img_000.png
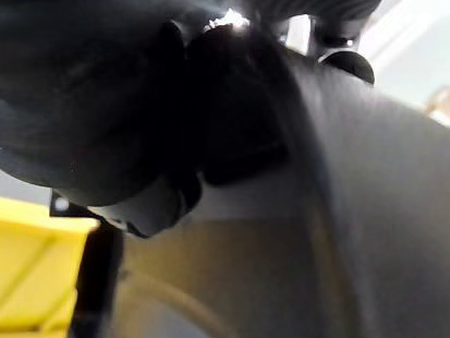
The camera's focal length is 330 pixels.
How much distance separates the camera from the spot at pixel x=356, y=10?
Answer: 10.6 centimeters
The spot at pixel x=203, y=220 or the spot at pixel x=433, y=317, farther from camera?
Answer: The spot at pixel x=203, y=220
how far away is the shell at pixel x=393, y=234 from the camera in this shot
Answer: 6.8 centimeters
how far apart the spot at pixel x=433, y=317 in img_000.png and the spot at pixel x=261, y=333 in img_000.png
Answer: 3.3 centimeters
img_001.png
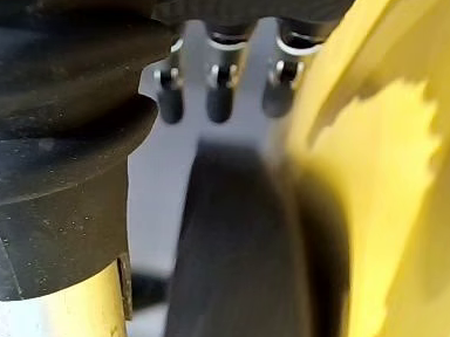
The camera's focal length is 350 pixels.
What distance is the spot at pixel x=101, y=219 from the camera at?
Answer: 6.9 centimeters
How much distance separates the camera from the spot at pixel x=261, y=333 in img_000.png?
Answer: 7.2 centimeters
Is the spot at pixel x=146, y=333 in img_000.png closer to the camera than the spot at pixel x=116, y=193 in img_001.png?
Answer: Nope
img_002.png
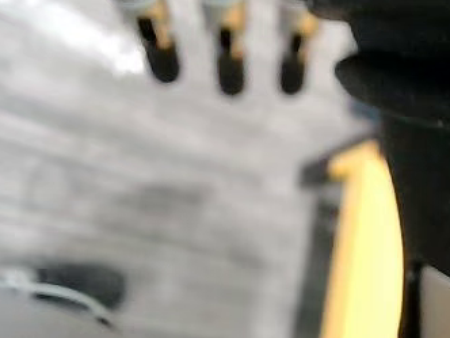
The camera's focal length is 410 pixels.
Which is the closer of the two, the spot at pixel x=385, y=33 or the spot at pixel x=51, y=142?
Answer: The spot at pixel x=385, y=33
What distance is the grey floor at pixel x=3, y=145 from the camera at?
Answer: 51.9 centimeters
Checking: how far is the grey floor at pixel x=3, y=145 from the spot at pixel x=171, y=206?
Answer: 22.1 centimeters
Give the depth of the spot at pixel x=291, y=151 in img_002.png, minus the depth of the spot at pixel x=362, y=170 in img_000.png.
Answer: 58.7 centimeters
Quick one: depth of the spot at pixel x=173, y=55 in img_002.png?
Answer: 18.6 centimeters
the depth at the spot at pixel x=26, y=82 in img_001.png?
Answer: 4.4 centimeters
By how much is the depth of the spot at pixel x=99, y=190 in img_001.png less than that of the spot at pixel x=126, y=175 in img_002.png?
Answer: 49.4 centimeters
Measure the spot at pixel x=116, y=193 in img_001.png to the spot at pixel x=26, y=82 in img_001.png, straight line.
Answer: 3.2 centimeters
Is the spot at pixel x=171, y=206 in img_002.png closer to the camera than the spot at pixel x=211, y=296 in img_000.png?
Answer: Nope
